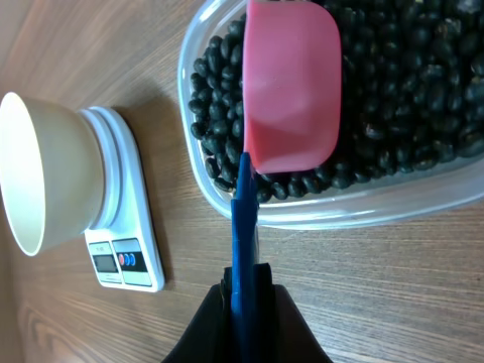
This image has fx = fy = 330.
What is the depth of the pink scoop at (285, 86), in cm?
12.8
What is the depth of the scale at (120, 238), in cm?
37.4
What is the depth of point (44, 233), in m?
0.295
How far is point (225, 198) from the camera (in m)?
0.173
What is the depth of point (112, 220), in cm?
36.0
